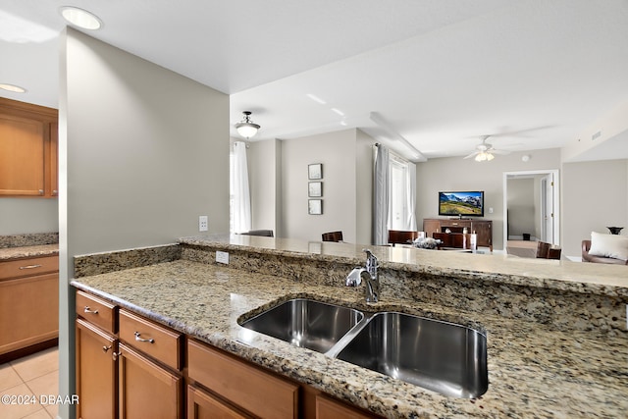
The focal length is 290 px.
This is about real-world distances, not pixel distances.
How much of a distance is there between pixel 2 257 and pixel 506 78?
4.61m

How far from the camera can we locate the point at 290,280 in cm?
157

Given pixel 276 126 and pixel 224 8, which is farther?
pixel 276 126

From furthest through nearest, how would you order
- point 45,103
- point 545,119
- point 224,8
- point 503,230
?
1. point 503,230
2. point 545,119
3. point 45,103
4. point 224,8

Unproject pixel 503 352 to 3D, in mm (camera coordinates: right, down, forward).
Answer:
(539, 406, 813)

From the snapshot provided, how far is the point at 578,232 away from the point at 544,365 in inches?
283

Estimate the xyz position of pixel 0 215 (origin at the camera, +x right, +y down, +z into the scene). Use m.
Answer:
(-2.89, 0.05, 2.64)

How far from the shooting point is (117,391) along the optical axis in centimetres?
133

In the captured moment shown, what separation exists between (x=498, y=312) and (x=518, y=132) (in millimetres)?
5075

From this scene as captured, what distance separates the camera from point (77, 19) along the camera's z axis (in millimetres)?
1480

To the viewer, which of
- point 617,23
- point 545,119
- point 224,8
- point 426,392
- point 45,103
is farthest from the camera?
point 545,119

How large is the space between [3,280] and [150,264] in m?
1.46

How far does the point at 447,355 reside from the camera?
106 cm

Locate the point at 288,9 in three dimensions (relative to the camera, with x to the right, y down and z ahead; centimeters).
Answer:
(-12, -99, 142)

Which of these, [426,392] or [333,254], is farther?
[333,254]

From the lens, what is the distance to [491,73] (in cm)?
261

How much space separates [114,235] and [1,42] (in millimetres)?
1332

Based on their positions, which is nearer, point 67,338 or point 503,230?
point 67,338

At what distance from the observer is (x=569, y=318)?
954mm

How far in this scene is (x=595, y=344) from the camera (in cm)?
86

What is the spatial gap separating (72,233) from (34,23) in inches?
44.6

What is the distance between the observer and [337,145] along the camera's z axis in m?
4.55

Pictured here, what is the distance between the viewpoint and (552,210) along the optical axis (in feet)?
21.7
